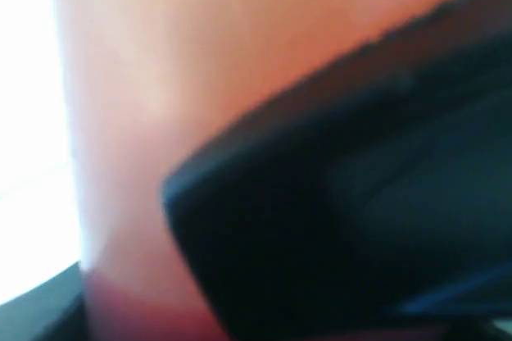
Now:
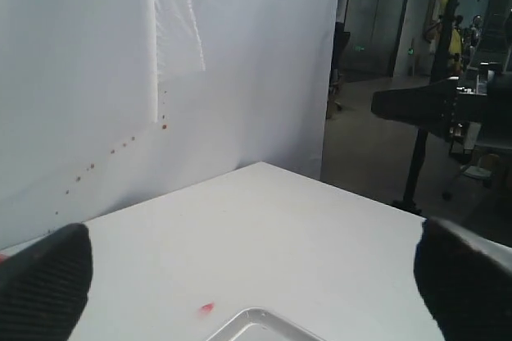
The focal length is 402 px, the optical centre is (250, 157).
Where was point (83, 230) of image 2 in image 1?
on the gripper
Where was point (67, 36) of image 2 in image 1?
out of view
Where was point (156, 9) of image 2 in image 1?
out of view
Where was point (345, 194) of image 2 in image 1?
out of view
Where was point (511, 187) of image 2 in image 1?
out of view
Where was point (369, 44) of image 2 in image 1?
out of view
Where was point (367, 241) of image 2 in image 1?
out of view
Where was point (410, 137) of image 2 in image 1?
out of view
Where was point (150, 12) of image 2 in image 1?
out of view
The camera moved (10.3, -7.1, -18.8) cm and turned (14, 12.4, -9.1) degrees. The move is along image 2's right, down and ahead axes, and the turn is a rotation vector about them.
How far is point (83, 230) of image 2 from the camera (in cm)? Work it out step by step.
Match in image 1: it moves with the camera, so can't triangulate
Estimated depth ≈ 10.0 cm
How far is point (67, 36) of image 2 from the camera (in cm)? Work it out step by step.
Match in image 1: out of view, so can't triangulate
Estimated depth ≈ 56.1 cm
